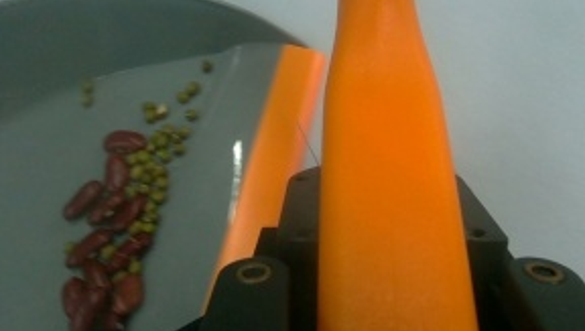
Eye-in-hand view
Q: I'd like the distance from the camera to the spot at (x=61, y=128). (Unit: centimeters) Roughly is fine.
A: 19 centimeters
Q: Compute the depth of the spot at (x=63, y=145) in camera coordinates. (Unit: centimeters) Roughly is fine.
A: 18 centimeters
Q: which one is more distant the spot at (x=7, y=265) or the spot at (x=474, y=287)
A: the spot at (x=7, y=265)
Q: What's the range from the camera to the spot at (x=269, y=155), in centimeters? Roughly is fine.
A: 16 centimeters
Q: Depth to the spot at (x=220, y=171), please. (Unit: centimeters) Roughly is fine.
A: 16 centimeters
